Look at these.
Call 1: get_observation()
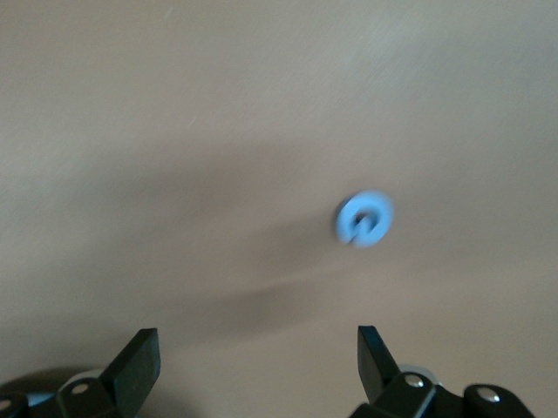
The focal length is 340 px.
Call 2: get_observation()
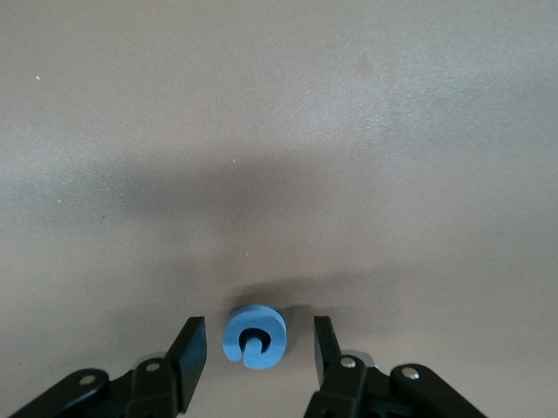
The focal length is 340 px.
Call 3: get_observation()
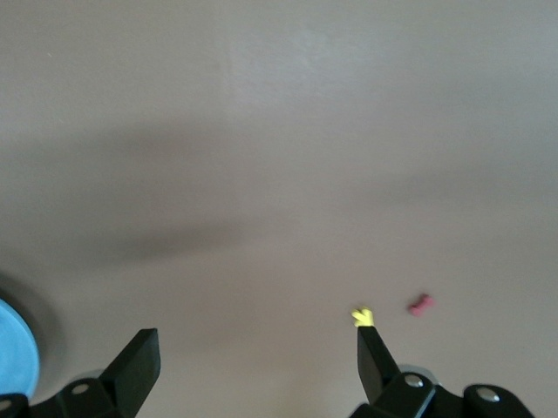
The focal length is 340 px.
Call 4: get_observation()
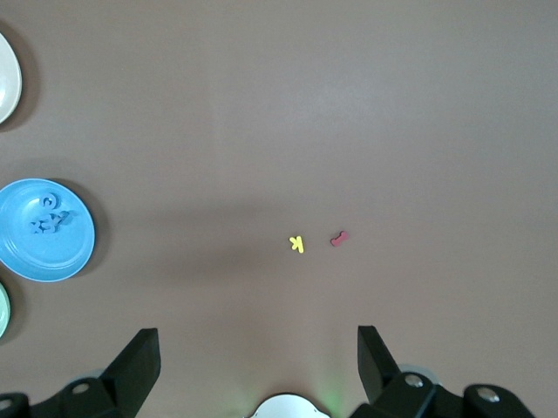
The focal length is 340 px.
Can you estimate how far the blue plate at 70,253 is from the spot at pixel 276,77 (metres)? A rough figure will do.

about 0.51m

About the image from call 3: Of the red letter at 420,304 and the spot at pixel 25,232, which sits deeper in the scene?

the red letter at 420,304

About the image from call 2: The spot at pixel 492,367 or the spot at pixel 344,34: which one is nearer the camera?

the spot at pixel 344,34

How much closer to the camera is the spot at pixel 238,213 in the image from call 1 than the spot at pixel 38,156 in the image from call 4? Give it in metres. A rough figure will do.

0.41m

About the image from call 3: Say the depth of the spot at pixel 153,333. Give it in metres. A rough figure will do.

about 0.15m

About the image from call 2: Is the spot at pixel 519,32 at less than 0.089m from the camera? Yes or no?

no

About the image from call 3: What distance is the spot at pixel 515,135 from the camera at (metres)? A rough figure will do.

about 0.40m

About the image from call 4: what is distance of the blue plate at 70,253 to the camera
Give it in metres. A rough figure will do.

about 0.64m

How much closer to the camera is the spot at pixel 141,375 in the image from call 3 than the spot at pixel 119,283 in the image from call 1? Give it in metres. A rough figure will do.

0.08m

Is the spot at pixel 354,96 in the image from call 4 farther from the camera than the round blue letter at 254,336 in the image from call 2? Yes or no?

yes

